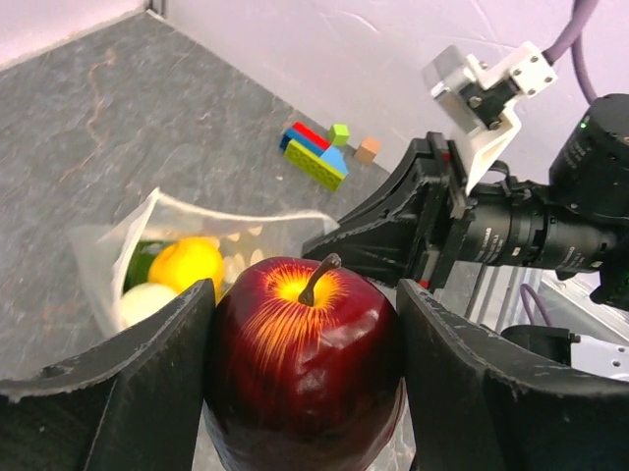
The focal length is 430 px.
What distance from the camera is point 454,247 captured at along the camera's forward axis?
264 millimetres

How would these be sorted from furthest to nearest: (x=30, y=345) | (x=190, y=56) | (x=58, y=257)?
(x=190, y=56), (x=58, y=257), (x=30, y=345)

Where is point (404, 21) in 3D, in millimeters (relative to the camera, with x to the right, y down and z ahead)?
(122, -293, 577)

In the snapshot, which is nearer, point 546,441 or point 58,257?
point 546,441

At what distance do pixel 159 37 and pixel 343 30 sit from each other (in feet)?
1.00

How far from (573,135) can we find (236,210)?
408mm

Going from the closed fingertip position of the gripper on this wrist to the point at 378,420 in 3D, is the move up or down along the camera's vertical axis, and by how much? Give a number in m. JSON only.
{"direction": "down", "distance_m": 0.034}

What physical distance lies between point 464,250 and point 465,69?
0.371 ft

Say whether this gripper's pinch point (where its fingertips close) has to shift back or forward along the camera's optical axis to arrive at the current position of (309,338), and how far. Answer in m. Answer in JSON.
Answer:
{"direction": "back", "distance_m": 0.035}

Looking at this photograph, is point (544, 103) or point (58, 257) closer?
point (58, 257)

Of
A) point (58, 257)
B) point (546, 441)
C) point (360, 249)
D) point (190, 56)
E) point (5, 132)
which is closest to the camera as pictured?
point (546, 441)

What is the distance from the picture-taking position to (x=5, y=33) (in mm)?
561

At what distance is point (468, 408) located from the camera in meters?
0.08

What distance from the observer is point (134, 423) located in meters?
0.08

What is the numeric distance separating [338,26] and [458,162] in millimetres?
458

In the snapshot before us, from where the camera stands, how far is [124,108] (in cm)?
59.0

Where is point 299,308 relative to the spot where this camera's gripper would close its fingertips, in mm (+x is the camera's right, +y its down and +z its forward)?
(-2, 2, -28)

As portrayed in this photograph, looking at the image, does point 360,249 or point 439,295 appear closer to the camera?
point 360,249

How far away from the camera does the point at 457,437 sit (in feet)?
0.29

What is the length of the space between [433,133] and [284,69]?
498 millimetres

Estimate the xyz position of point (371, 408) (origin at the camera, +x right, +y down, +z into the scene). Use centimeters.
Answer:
(1.5, 4.8, 11.6)

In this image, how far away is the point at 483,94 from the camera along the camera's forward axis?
0.726ft

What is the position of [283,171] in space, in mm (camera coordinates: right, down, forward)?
(-46, -95, 625)

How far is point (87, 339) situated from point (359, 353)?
0.39m

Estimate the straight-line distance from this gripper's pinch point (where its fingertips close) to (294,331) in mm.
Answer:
35

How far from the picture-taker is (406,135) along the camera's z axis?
68.8 cm

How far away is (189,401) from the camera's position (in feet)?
0.36
